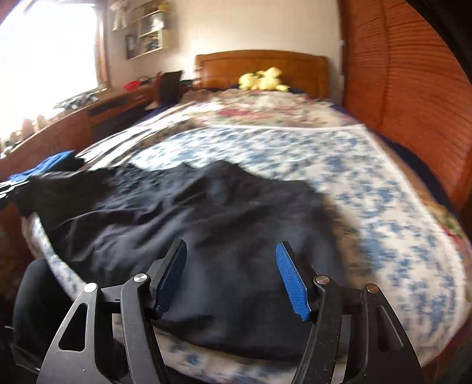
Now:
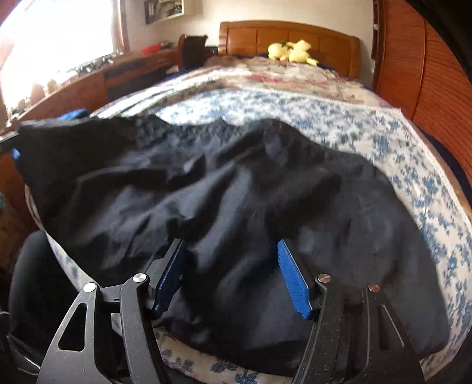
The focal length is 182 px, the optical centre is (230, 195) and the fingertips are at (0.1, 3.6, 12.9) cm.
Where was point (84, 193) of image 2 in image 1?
[77, 231]
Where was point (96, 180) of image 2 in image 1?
[86, 220]
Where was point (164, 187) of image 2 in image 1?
[136, 223]
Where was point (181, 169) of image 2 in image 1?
[147, 210]
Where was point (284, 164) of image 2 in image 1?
[224, 202]
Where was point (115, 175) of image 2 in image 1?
[100, 216]
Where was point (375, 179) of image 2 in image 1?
[306, 203]
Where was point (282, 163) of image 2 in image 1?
[223, 201]
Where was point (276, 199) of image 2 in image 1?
[215, 233]
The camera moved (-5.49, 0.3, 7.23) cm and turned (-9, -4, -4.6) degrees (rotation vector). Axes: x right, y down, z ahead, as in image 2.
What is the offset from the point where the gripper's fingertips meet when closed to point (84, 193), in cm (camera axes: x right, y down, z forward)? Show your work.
Same point in image 1: (77, 231)
Lens distortion: too large to triangulate
Depth by eye: about 13.6 cm
Right of the camera: about -14.3 cm
Down from the camera: about -0.2 cm
From the fingertips = (right, down, depth) - fingertips = (-14.3, -0.2, 13.6) - (0.1, 3.6, 12.9) = (-14.4, -3.8, 0.7) cm
Between the fingers? no
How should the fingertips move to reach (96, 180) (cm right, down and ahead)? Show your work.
Same point in image 1: (86, 220)
Lens distortion: too large to triangulate
Depth by eye: about 15.1 cm
Right of the camera: about -13.9 cm
Down from the camera: about -1.6 cm
From the fingertips = (right, down, depth) - fingertips = (-13.9, -1.6, 15.1) - (0.1, 3.6, 12.9) = (-14.0, -5.2, 2.2) cm
Between the fingers? no
